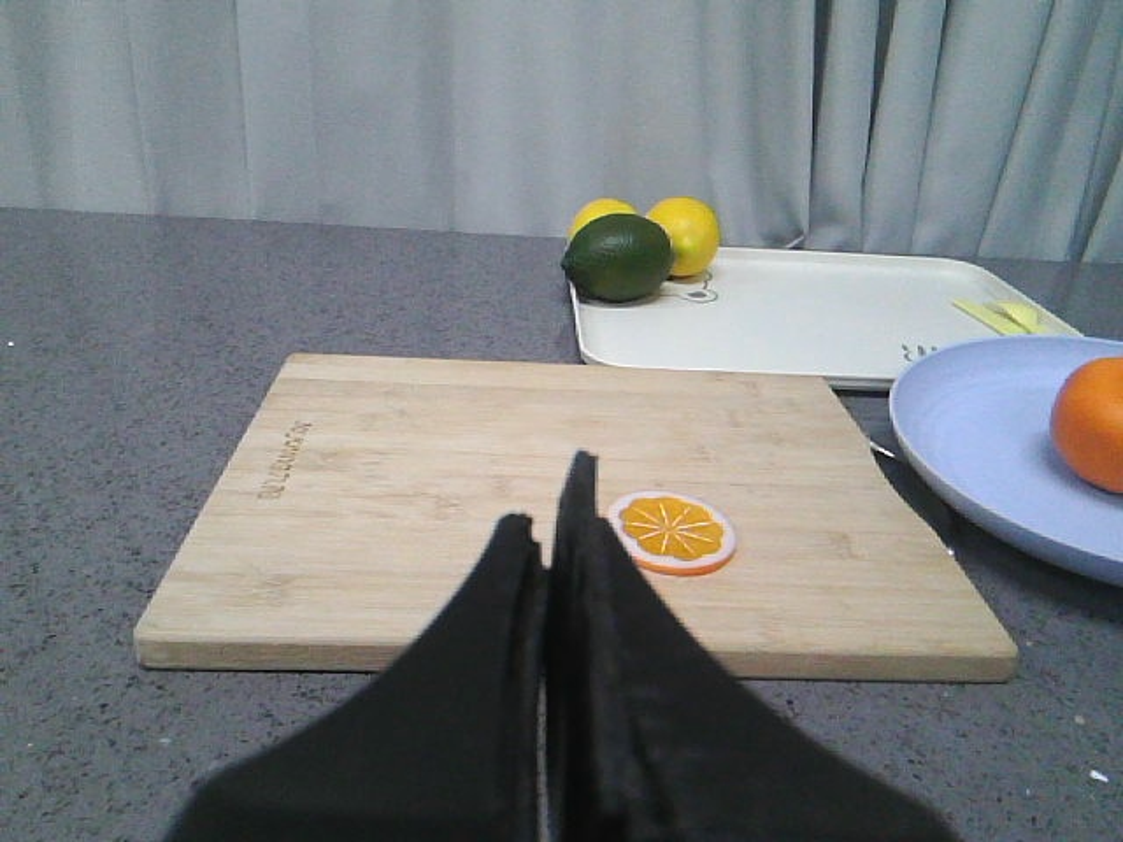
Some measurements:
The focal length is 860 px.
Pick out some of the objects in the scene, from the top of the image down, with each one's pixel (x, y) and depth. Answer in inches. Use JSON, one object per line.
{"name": "yellow lemon", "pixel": [599, 207], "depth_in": 29.0}
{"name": "yellow lemon", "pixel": [693, 230], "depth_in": 27.9}
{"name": "green avocado", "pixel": [622, 256], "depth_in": 25.4}
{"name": "yellow plastic utensil", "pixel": [1025, 314], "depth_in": 27.2}
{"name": "white tray", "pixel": [851, 320], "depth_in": 26.9}
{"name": "light blue plate", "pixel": [972, 418], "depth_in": 20.3}
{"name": "wooden cutting board", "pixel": [360, 493], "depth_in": 15.6}
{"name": "orange slice", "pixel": [665, 532], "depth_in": 14.9}

